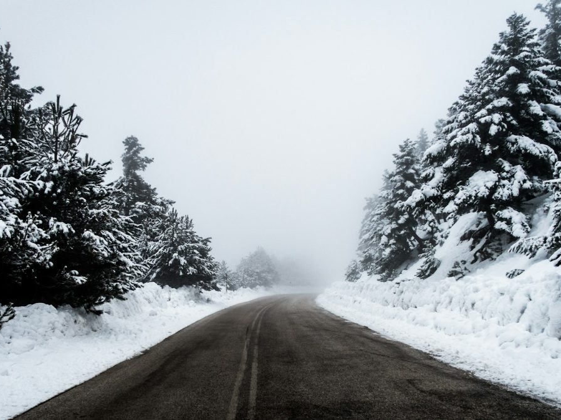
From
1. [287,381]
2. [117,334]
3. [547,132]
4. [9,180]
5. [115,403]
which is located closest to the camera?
[115,403]

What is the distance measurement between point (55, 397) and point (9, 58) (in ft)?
65.1

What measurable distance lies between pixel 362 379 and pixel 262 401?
1896 mm

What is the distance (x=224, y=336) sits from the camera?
1079 centimetres

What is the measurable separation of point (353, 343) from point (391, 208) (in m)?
18.7

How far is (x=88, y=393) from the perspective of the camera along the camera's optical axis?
532 centimetres

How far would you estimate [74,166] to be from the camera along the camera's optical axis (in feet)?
31.0

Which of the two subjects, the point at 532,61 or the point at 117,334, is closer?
the point at 117,334

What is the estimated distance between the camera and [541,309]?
24.7ft

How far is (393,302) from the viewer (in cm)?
1523

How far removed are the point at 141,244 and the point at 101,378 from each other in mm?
19964

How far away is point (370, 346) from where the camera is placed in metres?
8.51

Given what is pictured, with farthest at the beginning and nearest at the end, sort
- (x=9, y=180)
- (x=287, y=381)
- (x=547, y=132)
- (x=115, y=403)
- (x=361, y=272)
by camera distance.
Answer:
(x=361, y=272) > (x=547, y=132) > (x=9, y=180) > (x=287, y=381) > (x=115, y=403)

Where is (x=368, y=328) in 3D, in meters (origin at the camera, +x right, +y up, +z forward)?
(3.09, -4.19, 11.66)

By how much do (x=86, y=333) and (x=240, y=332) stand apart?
483cm

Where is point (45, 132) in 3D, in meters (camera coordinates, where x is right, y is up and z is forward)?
(-8.69, 2.86, 11.70)

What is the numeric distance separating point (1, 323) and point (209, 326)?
7.44 metres

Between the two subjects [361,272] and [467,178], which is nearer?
[467,178]

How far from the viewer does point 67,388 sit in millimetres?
5594

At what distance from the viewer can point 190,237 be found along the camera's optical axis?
24.7 metres

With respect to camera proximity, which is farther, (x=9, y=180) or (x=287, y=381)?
(x=9, y=180)

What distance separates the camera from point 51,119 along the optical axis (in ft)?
61.3

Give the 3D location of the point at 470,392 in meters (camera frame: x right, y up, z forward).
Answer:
(2.84, -2.74, 5.03)
